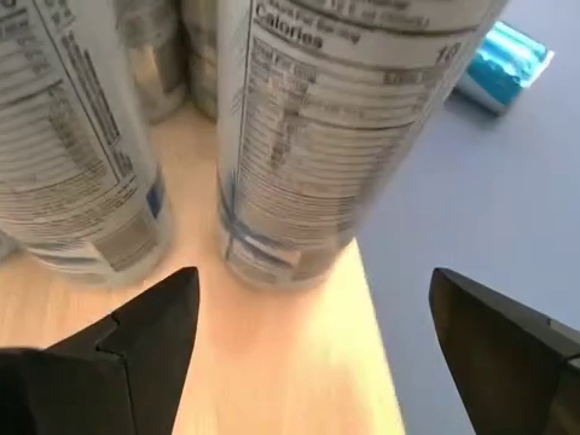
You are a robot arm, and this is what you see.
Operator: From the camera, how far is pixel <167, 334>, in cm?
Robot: 7.8
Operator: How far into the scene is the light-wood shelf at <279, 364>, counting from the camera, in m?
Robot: 0.151
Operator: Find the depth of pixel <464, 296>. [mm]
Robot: 87
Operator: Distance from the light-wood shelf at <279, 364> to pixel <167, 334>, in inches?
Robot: 3.2
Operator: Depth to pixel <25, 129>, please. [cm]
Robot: 7.6
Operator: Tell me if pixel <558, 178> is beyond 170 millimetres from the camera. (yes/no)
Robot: Yes
